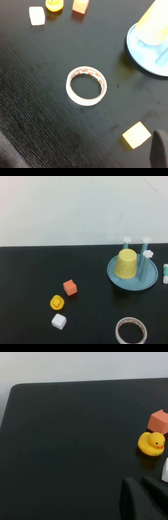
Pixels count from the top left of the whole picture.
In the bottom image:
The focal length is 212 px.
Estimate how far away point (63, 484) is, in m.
0.370
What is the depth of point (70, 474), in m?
0.388
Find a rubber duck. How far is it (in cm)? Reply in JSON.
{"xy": [151, 444], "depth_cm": 40.7}
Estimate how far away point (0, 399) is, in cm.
70.3
